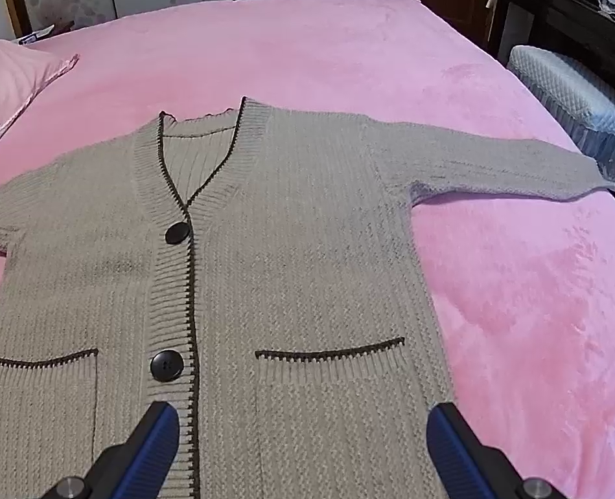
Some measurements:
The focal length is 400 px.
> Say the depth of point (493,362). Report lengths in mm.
About 317 millimetres.
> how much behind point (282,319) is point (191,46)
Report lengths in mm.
About 549 millimetres.
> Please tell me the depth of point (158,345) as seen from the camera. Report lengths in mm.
About 321 millimetres.
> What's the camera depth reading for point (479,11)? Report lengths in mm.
About 2255 millimetres.
